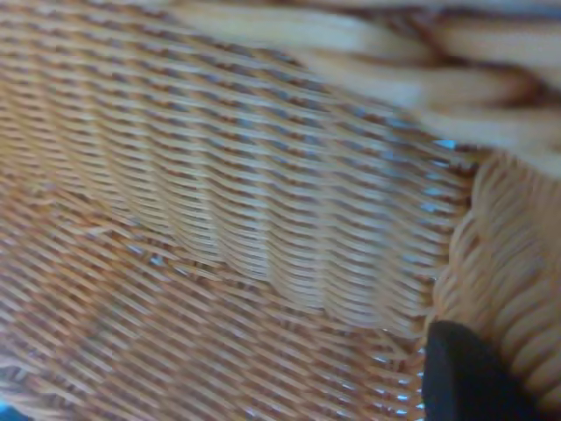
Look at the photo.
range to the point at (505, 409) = 8.8 centimeters.
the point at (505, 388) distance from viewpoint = 9.4 centimeters.
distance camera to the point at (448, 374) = 10.3 centimeters.
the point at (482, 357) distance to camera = 10.5 centimeters.
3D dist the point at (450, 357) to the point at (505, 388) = 1.3 centimeters.
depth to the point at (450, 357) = 10.6 centimeters.
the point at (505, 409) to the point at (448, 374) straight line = 1.6 centimeters.
